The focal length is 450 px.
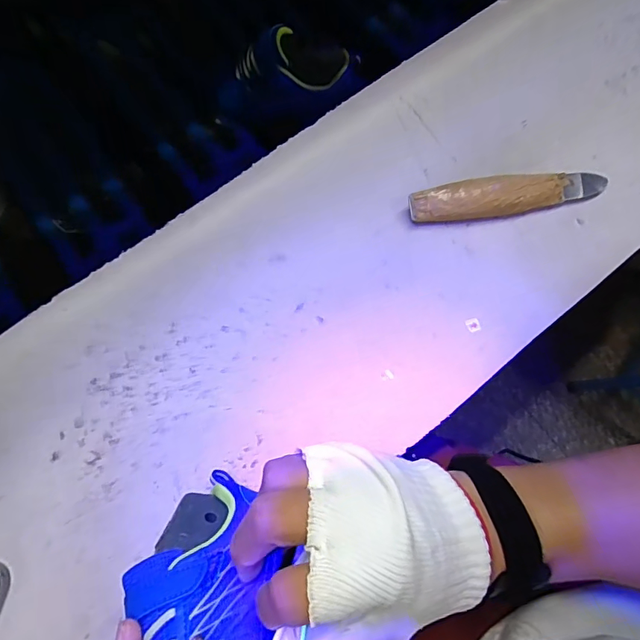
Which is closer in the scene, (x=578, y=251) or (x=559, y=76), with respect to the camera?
(x=578, y=251)

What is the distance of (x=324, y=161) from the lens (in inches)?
15.17

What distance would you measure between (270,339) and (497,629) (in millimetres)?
276

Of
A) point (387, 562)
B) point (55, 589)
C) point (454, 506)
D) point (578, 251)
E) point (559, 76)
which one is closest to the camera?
point (387, 562)

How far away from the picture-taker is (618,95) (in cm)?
41.1

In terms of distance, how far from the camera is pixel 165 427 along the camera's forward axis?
1.071 ft

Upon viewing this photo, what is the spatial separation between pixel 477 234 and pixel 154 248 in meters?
0.27

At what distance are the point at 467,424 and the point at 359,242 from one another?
79.2 centimetres

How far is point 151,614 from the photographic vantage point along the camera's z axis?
0.744ft

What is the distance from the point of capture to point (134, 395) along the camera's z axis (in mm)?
332

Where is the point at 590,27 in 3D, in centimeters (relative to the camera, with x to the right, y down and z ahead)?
(26.3, -28.4, 43.5)

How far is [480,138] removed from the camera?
1.308ft

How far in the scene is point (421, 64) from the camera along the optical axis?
415 millimetres

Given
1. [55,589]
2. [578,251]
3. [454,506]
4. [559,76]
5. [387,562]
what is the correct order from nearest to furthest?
[387,562] < [454,506] < [55,589] < [578,251] < [559,76]

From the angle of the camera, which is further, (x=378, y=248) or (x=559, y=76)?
(x=559, y=76)

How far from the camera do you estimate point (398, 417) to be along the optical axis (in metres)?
0.34

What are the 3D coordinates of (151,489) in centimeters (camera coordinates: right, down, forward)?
(-11.9, 11.9, 31.4)

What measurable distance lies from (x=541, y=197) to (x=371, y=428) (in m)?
0.23

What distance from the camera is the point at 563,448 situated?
1.03 meters

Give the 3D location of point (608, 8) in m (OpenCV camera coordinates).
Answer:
(0.286, -0.309, 0.444)

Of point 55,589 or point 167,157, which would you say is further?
point 167,157

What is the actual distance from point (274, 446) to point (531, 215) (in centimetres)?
28.2

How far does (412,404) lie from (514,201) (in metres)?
0.18
